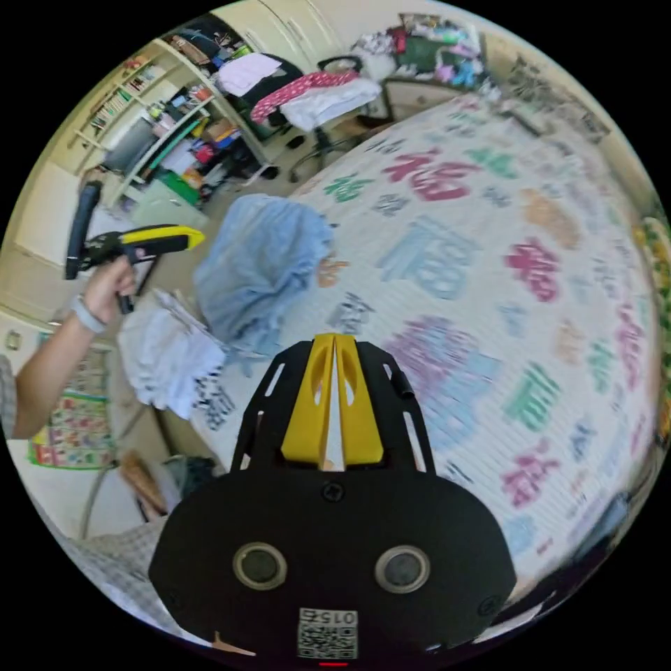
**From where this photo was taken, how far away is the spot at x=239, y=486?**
It's 4.4 cm away.

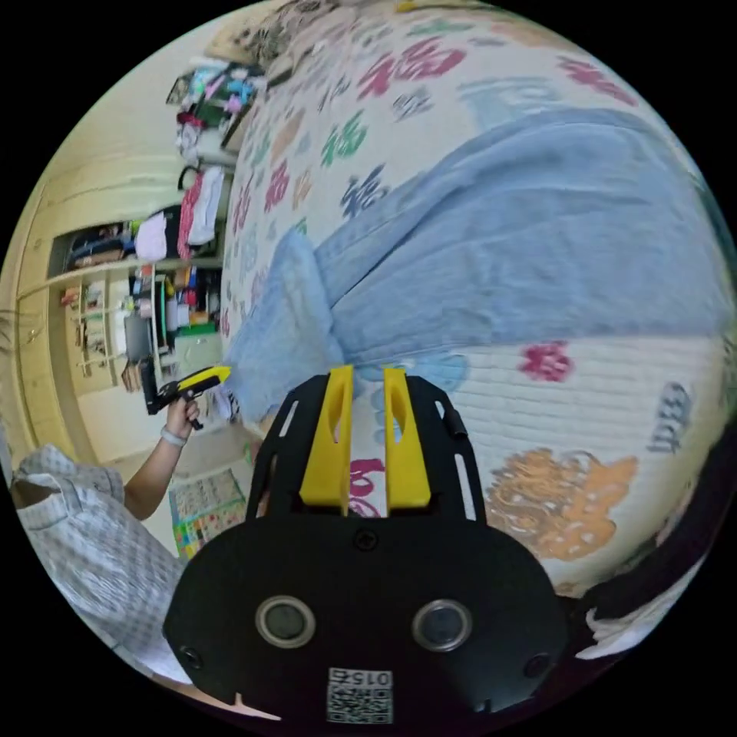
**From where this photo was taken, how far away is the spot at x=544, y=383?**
It's 18.9 cm away.

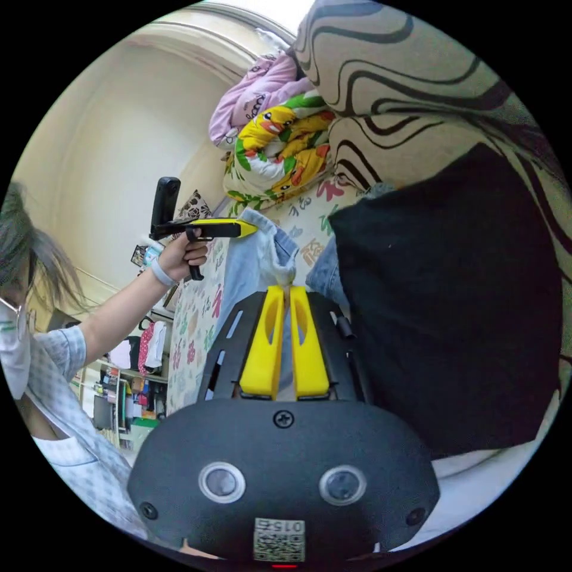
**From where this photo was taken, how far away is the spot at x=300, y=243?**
It's 68.4 cm away.

